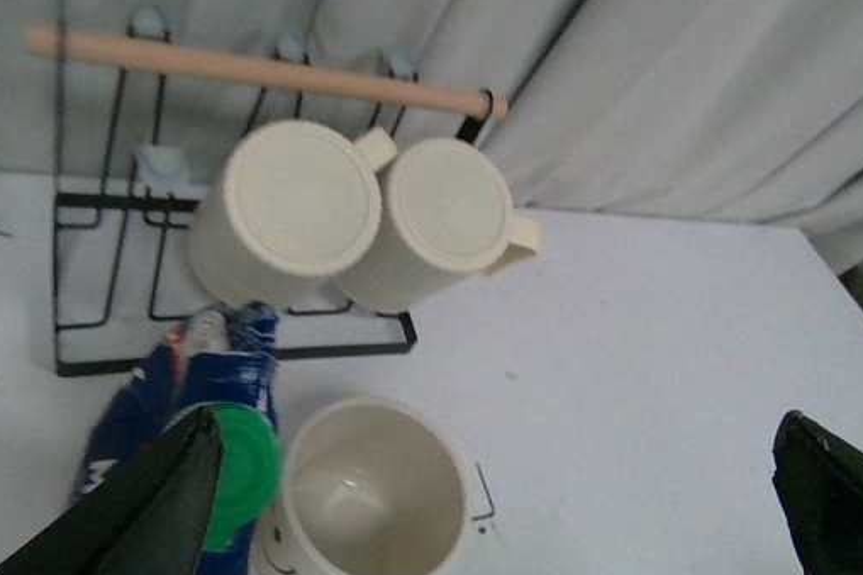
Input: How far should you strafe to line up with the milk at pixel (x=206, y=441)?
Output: Left: 3.9 cm
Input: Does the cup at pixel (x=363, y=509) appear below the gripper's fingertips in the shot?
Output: Yes
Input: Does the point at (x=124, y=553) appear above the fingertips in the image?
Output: No
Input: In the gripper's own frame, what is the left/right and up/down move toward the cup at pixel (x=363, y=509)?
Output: Left: 4.3 cm, down: 23.9 cm
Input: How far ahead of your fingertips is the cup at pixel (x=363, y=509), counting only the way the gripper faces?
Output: Around 18.8 cm
